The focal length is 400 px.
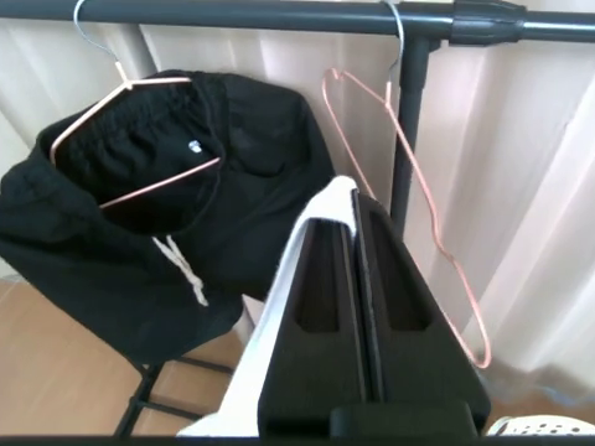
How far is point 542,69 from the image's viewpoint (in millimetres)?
539

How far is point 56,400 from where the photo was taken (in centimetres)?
143.2

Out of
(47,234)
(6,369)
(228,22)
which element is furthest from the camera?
(6,369)

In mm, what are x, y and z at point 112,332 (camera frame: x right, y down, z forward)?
(-294, 175, 650)

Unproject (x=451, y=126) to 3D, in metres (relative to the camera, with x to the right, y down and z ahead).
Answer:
(0.257, -0.159, 0.651)

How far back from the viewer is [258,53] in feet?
2.005

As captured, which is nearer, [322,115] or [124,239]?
[124,239]

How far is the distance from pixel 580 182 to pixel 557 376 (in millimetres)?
810

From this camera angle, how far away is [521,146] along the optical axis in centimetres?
63.3

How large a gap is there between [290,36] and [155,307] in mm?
469

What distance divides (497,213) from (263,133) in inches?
18.83

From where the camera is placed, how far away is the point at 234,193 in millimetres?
606

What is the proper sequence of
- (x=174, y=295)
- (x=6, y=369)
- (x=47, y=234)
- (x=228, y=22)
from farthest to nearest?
(x=6, y=369)
(x=174, y=295)
(x=47, y=234)
(x=228, y=22)

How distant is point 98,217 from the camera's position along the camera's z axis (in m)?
0.493

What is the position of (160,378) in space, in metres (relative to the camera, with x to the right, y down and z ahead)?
(-0.483, 0.553, 1.439)

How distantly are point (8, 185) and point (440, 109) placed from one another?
1.958 feet

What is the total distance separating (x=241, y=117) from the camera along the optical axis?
0.547m

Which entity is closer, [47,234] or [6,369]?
[47,234]

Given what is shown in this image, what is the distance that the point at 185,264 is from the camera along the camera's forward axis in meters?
0.593

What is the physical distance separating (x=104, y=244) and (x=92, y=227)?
34 millimetres

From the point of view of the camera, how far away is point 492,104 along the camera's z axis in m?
0.601

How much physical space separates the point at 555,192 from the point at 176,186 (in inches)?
24.88

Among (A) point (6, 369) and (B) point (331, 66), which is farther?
(A) point (6, 369)
